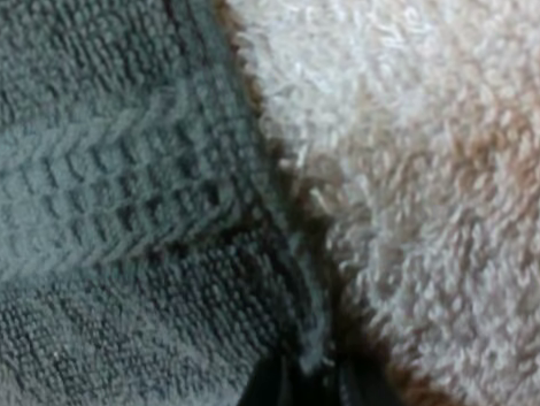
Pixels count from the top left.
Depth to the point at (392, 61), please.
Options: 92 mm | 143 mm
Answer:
92 mm
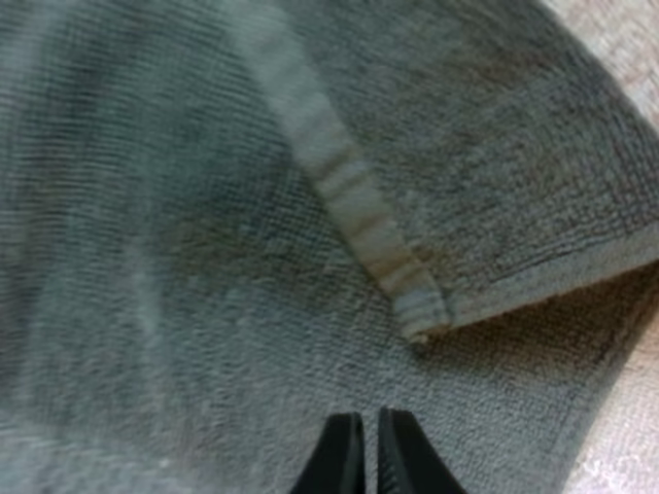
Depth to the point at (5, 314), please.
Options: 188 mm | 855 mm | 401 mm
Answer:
188 mm
